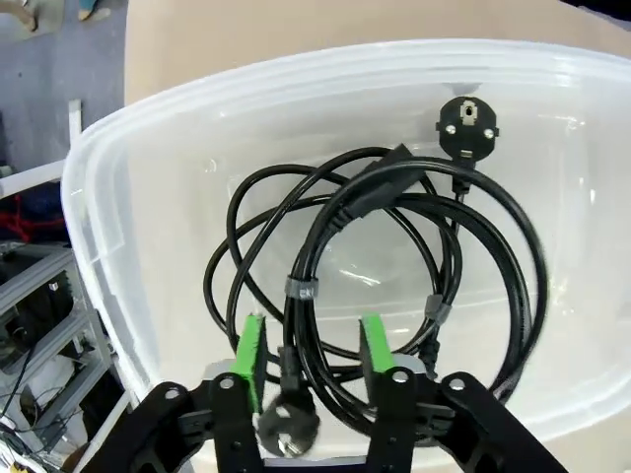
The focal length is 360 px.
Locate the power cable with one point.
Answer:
(303,289)

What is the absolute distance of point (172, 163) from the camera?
0.223 m

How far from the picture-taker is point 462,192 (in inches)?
7.53

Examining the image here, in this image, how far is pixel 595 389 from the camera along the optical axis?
0.194 m

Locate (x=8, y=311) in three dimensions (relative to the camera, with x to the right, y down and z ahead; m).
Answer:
(-1.442, 0.325, 1.214)

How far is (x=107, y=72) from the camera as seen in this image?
1.063 metres

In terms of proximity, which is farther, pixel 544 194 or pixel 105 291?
pixel 544 194

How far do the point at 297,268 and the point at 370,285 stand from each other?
0.098m

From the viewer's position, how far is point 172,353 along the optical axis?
308 millimetres

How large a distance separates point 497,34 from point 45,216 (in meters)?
1.526

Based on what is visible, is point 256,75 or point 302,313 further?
point 302,313

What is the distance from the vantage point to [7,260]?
1168mm

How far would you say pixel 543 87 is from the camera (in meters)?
0.177

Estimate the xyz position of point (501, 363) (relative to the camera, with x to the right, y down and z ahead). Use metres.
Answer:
(0.165, 0.106, 0.273)

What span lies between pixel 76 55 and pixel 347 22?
1.406 m

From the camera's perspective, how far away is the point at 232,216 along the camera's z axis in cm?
21.6

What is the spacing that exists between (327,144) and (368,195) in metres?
0.062
